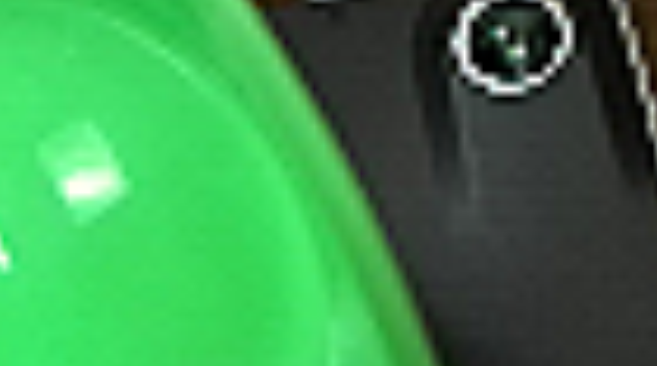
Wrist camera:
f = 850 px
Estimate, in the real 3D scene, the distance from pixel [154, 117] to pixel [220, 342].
4.3 cm.
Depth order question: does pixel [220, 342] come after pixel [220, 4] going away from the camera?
Yes.
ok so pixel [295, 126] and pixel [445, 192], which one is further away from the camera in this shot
Pixel [445, 192].
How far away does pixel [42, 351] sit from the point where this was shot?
16.3 cm.
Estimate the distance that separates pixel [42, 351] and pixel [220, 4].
10.1 cm.
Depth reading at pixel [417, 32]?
46.1 cm.
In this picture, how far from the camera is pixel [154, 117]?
15.1 cm.
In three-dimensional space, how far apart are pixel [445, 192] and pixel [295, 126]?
35.0 cm.
